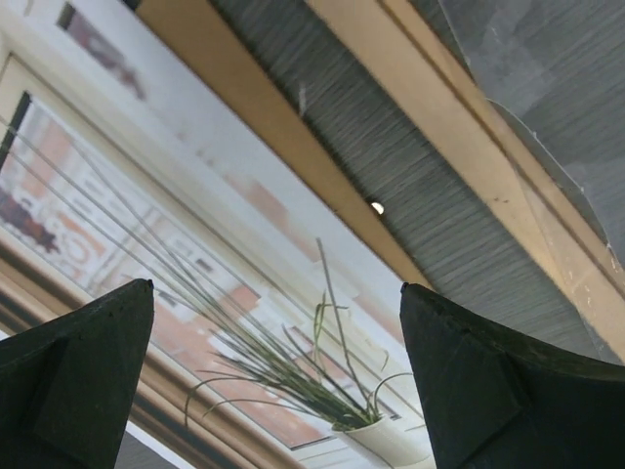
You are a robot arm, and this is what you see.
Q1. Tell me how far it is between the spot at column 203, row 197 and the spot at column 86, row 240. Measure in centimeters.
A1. ~8.7 cm.

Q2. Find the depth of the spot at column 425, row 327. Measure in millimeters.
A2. ~126 mm.

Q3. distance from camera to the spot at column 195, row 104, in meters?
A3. ~0.171 m.

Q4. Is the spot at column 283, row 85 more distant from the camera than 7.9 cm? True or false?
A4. True.

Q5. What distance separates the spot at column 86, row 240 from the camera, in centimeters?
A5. ~23.0 cm.

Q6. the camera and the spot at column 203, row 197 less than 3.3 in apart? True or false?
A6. False.

